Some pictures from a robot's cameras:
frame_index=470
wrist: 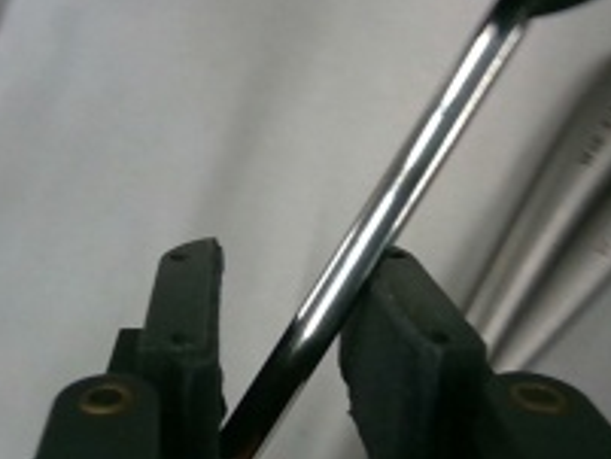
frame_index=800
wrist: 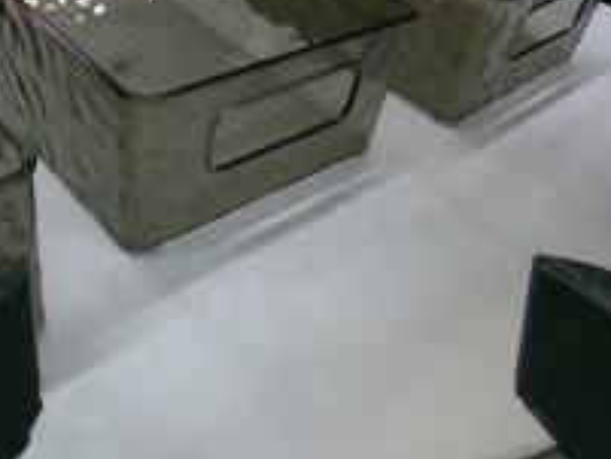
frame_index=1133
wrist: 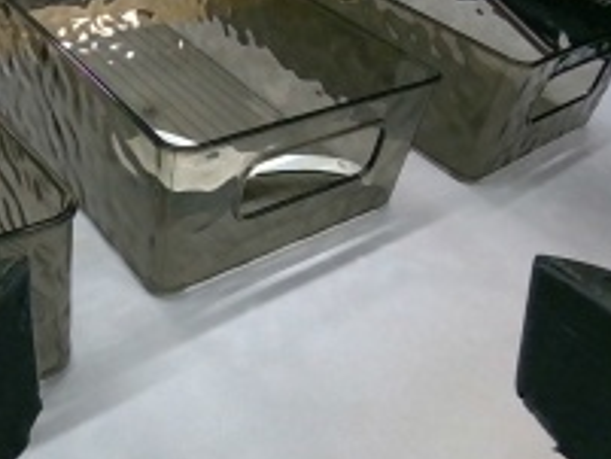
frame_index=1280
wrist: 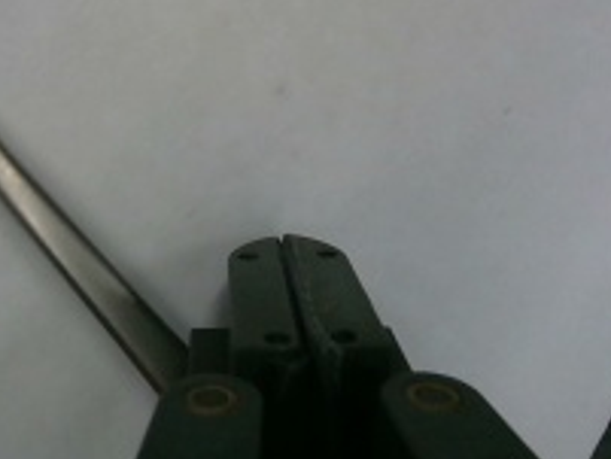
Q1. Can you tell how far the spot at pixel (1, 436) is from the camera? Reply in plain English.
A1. Close to 0.095 meters.

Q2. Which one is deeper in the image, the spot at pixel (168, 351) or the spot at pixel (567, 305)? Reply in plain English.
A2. The farther one is the spot at pixel (567, 305).

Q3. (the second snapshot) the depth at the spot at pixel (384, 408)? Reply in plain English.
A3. Approximately 0.241 meters.

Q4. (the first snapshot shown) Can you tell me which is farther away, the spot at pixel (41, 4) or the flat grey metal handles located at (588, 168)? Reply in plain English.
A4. The spot at pixel (41, 4), by depth.

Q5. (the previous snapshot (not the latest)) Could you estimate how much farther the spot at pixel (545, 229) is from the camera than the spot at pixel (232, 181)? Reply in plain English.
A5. Approximately 0.122 meters.

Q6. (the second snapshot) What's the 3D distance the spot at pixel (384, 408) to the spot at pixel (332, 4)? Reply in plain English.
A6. Straight line: 0.203 meters.

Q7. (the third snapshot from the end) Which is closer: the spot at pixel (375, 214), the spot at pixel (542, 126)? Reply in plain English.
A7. The spot at pixel (375, 214) is in front.

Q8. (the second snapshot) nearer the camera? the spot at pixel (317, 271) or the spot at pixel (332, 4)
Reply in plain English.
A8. The spot at pixel (317, 271), by the look of it.

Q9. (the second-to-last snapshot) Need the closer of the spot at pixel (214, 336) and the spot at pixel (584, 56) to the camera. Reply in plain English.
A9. The closer one is the spot at pixel (214, 336).

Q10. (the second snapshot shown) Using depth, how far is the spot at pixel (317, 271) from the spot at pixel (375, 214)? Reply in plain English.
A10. Looks like 0.051 meters.

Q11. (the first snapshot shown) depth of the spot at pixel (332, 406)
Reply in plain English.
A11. I'd estimate 0.142 meters.

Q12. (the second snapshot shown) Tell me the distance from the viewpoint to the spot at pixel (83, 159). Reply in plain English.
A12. 0.263 meters, roughly.

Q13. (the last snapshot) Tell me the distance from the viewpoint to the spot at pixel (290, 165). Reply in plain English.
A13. The spot at pixel (290, 165) sits about 0.113 meters away.

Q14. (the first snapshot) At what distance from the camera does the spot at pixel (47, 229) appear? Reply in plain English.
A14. I'd estimate 0.155 meters.

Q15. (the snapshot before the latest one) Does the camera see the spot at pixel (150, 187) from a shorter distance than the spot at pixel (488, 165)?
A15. Yes

